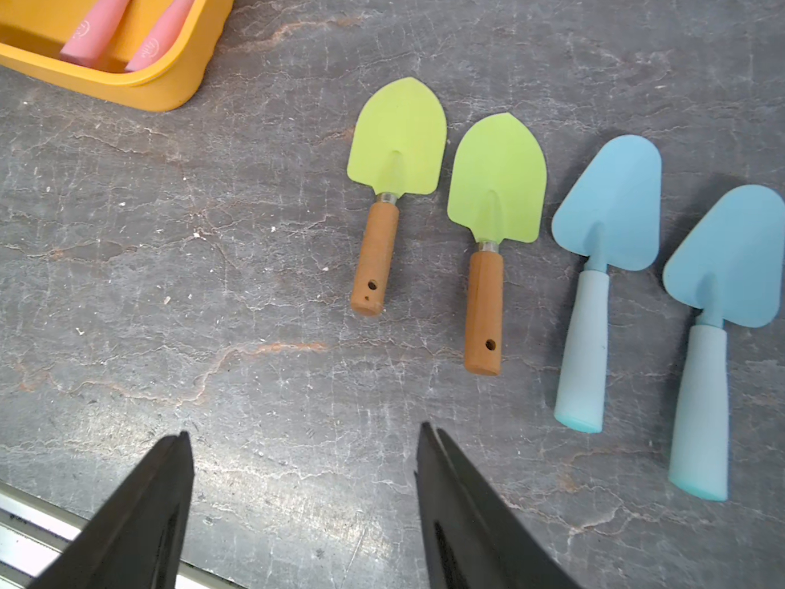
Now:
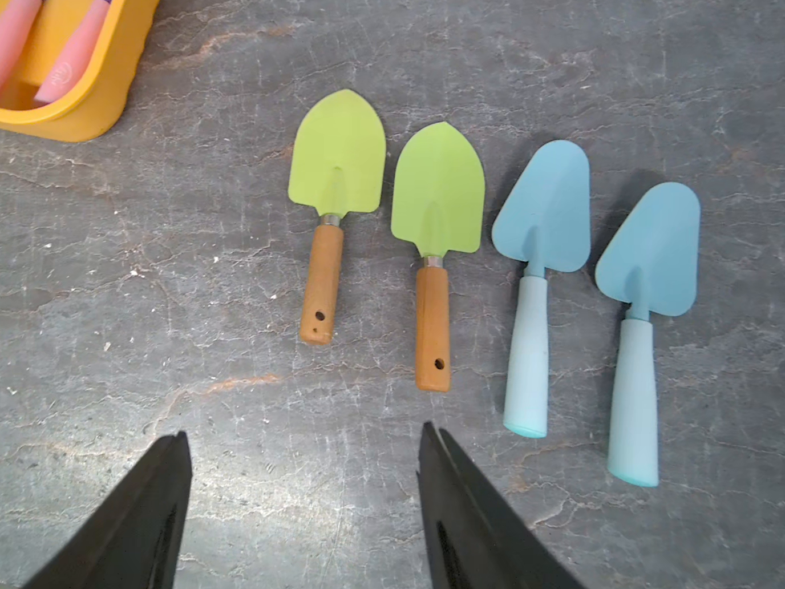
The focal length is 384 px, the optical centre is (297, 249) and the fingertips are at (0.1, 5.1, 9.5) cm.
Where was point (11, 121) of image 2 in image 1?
[105, 82]
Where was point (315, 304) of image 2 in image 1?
[367, 275]
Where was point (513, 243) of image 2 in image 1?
[574, 237]
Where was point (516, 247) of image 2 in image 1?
[577, 242]
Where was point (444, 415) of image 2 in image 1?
[490, 403]
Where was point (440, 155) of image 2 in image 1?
[501, 145]
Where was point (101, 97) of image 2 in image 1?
[183, 70]
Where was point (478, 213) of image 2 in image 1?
[538, 205]
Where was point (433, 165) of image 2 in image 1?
[494, 154]
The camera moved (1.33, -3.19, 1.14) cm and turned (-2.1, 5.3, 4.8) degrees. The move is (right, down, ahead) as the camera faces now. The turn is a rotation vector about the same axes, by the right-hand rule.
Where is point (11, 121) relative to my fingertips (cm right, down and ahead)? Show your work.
In image 1: (105, 82)
Lens distortion: small, but non-square pixels can throw off triangulation
Depth by eye ≈ 24.3 cm
Right of the camera ≈ -18.1 cm
Down from the camera ≈ -7.5 cm
Offset = (right, down, depth) − fingertips = (-18.1, -7.5, 24.3) − (0.1, 5.1, 9.5) = (-18.2, -12.6, 14.8) cm
Between the fingers? no
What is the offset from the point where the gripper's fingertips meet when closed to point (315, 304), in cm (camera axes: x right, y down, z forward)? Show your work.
In image 1: (367, 275)
Lens distortion: small
With the camera's turn undone = (367, 275) rotated by (2.1, -5.3, -4.8) degrees = (332, 256)
Shift in y = 256 − 304 = -48 px
Pixels from centre = 256 − 249 = 7 px
Depth = (focal length × move down − pixels from centre × move ahead) ÷ shift = (384 × (-3.19) − 7 × 1.14) ÷ (-48) = (-1224.96 − 7.98) ÷ (-48) = -1232.94 ÷ (-48) = 25.7 cm
Right of the camera ≈ 1.2 cm
Down from the camera ≈ 3.5 cm
Offset = (right, down, depth) − fingertips = (1.2, 3.5, 25.7) − (0.1, 5.1, 9.5) = (1.1, -1.6, 16.2) cm
Between the fingers? no
